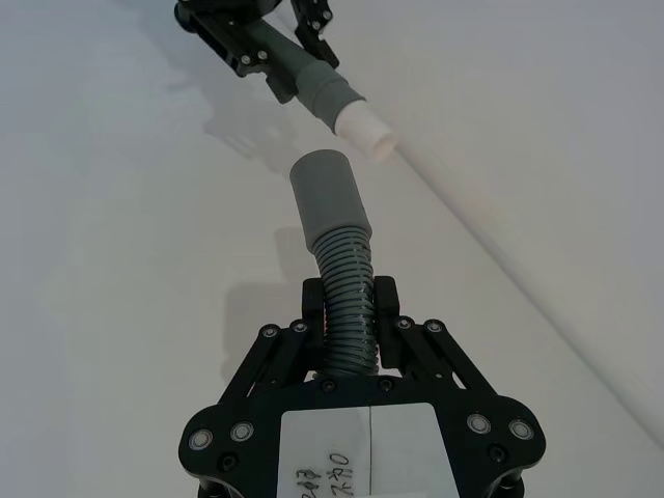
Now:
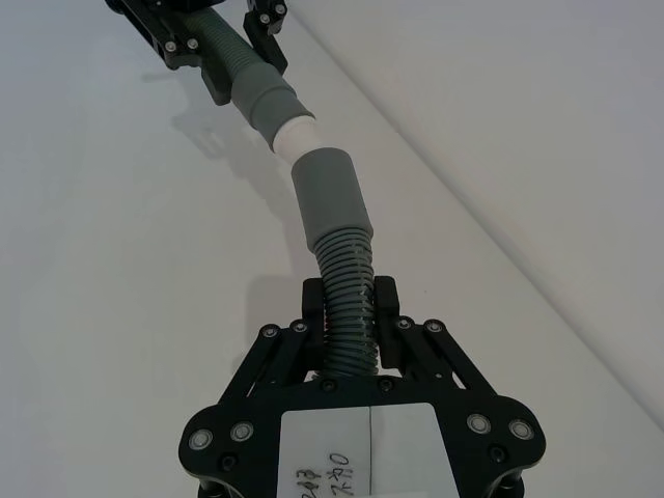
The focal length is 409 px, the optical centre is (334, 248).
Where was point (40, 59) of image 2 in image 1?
[52, 61]
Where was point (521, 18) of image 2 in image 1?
[505, 36]
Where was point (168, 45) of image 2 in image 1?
moved
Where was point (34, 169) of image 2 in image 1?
[51, 166]
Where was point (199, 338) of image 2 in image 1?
[211, 325]
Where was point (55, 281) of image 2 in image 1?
[75, 271]
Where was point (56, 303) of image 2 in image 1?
[77, 291]
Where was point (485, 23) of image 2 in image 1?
[472, 39]
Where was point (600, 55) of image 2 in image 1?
[574, 73]
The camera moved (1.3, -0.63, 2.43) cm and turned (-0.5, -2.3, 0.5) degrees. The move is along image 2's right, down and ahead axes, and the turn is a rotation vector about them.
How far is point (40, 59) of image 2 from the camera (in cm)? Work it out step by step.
Same point in image 1: (52, 61)
Lens distortion: small
Without the rotation = (52, 61) rotated by (0.5, 2.3, -0.5) degrees = (73, 64)
Parallax in x = 73 − 40 = 33 px
Pixels from centre = 73 − 334 = -261 px
Depth = (focal length × move right − pixels from centre × move ahead) / parallax = (409 × 1.3 − (-261) × 2.43) / 33 = (531.7 − (-634.23)) / 33 = 1165.93 / 33 = 35.3 cm
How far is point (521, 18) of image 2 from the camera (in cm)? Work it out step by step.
Same point in image 1: (505, 36)
Lens distortion: small
Without the rotation = (505, 36) rotated by (0.5, 2.3, -0.5) degrees = (524, 26)
Parallax in y = 26 − 18 = 8 px, too small to triangulate
Estimated depth ≈ 32.0 cm
